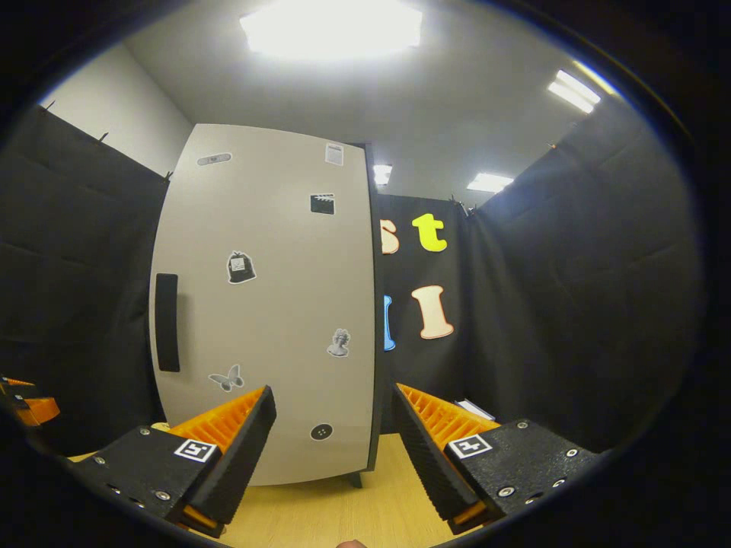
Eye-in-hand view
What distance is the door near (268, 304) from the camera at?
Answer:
0.330 m
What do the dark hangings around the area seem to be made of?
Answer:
They seem to be made of black fabric.
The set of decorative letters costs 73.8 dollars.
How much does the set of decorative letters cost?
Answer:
73.8 dollars
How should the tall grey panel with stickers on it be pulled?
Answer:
Grip the long dark handle on its left side and pull gently.
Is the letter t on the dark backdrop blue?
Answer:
No, the letter t is yellow.
